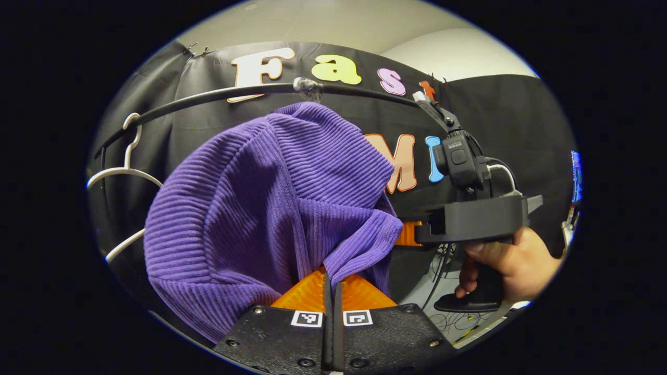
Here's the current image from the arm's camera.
Question: Estimate depth: the spot at pixel x=423, y=179.
Answer: 0.713 meters

Question: the depth at the spot at pixel x=414, y=132?
Answer: 0.676 meters

Question: Would you say the spot at pixel x=417, y=280 is behind the spot at pixel x=368, y=225, depth-wise, from the camera's view? (Y/N)
Answer: Y

